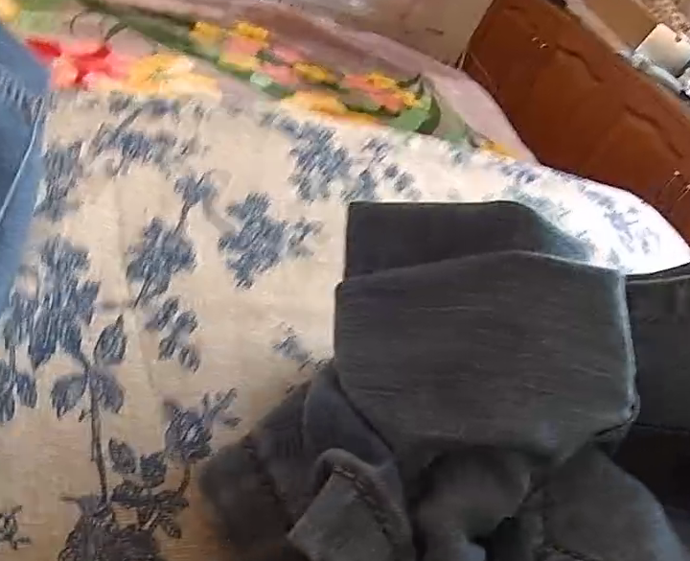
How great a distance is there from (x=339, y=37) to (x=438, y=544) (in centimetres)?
124.2

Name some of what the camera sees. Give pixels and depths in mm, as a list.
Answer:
- wooden sideboard (675,150): 1338 mm
- blue floral cover (148,284): 189 mm

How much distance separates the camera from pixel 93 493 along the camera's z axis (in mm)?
133

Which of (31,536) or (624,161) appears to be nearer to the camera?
(31,536)

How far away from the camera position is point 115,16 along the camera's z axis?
0.961 metres

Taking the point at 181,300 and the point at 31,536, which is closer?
the point at 31,536

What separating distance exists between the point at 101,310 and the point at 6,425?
0.050 meters

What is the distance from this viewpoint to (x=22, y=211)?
161 millimetres

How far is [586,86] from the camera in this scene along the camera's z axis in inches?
63.69

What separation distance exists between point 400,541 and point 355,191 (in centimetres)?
19.5

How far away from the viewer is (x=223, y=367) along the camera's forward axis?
177mm

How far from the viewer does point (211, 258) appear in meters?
0.209

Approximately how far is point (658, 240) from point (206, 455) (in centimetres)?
37.1

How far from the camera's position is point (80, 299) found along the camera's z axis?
17.4cm

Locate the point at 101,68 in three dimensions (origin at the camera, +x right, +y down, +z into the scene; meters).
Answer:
(-0.387, -0.342, 0.832)

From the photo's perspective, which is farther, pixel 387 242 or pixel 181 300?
pixel 181 300

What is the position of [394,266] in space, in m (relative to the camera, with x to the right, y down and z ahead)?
(0.012, -0.003, 0.141)

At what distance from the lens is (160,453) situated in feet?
0.487
